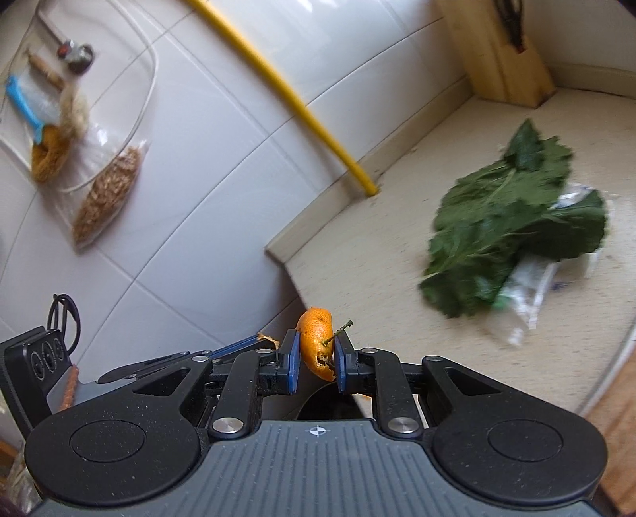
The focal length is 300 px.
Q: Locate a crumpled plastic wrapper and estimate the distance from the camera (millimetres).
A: (533,282), 194mm
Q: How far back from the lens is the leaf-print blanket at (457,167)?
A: No leaf-print blanket in this image
